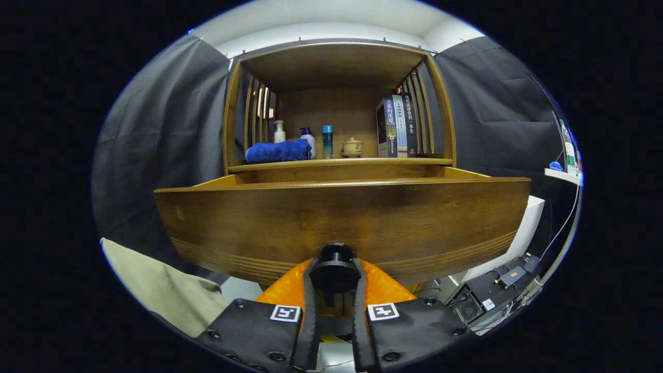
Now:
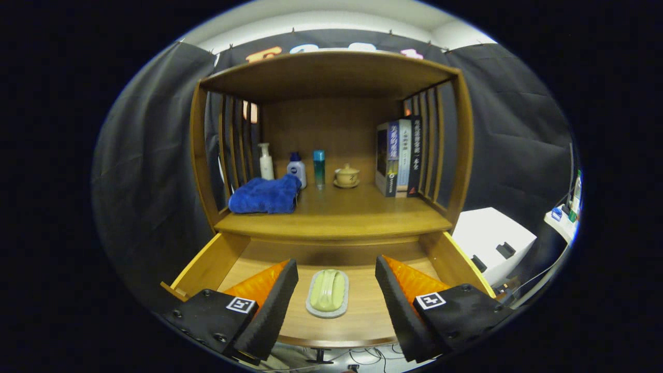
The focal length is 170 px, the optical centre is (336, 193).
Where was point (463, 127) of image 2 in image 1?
[437, 85]
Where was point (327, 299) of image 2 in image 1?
hidden
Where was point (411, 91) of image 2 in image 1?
[400, 77]
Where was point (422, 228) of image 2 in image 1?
[424, 160]
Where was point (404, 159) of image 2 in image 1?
[400, 124]
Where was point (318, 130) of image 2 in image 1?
[326, 112]
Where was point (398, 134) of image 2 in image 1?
[393, 106]
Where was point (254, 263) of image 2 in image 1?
hidden
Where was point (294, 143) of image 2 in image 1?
[305, 124]
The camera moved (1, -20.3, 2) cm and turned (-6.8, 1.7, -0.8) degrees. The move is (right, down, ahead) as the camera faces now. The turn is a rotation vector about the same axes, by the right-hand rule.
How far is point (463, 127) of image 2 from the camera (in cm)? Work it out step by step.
In image 1: (437, 85)
Lens distortion: too large to triangulate
Depth by eye ≈ 23.8 cm
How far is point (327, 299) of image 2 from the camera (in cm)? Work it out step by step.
In image 1: hidden, so can't triangulate
Depth by eye ≈ 24.7 cm
